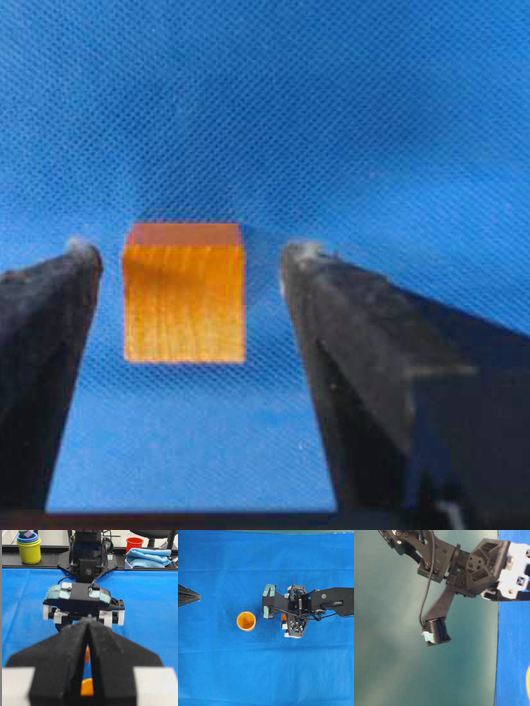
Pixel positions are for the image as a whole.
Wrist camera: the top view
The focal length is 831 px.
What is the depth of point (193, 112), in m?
0.189
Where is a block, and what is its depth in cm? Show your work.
Location: (184, 293)
Edge pixels: (124, 293), (245, 293)
Apparent span = 245 - 124 = 121 px
Physical span ≈ 2.4 cm
Distance from the camera = focal length · physical span / apparent span = 831 · 2.4 / 121 = 16.5 cm
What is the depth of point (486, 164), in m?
0.191
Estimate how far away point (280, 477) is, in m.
0.208
